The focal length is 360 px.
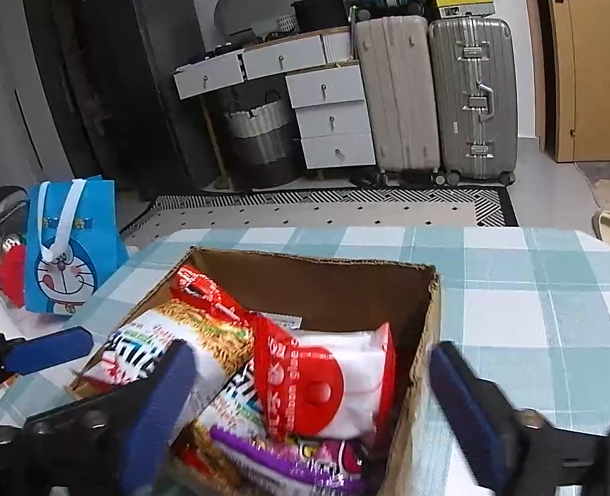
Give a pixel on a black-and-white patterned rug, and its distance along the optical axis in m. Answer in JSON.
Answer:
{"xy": [331, 206], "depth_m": 1.572}

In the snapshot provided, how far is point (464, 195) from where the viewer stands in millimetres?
1411

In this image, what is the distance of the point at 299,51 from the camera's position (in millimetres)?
1438

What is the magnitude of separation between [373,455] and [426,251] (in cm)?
28.2

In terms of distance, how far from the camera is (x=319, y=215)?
1526 mm

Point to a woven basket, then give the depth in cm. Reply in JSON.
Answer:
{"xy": [258, 130], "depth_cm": 172.6}

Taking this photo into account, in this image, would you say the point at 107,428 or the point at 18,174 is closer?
the point at 107,428

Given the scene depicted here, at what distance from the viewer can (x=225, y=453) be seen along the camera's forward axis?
0.147 m

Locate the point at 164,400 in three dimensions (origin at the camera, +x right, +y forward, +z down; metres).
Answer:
(-0.039, 0.087, 0.042)

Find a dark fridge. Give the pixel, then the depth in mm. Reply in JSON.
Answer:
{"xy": [144, 78], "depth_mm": 1719}

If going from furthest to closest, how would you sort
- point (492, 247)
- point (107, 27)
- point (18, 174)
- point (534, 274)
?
point (18, 174) → point (107, 27) → point (492, 247) → point (534, 274)

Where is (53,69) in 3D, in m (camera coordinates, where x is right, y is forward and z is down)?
(-1.915, 1.982, -1.364)

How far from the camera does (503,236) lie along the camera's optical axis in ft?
1.248

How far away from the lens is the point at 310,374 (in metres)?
0.147

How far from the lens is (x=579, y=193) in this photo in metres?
1.246

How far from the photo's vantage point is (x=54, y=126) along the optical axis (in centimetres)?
229.6

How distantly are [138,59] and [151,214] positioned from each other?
93.3cm

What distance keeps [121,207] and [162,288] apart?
7.939ft

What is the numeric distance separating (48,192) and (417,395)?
2.108ft

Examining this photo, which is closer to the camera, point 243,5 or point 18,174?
point 243,5
